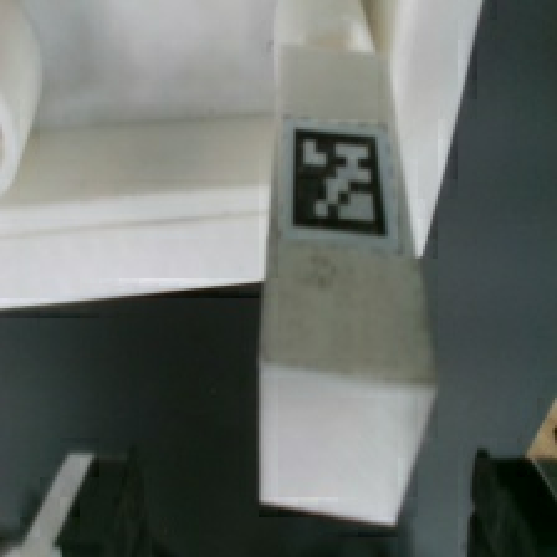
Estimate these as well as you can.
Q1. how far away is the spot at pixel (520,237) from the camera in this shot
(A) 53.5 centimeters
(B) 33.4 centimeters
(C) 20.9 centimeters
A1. C

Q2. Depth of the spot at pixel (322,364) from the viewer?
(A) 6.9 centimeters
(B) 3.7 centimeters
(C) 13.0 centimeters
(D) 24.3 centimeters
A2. A

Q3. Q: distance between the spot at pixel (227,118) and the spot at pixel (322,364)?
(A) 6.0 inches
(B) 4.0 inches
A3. B

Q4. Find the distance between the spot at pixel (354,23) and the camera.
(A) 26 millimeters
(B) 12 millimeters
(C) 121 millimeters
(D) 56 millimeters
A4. C

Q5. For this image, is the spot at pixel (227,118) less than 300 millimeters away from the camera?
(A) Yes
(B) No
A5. A

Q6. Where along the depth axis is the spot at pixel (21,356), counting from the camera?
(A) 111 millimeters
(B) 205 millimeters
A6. B

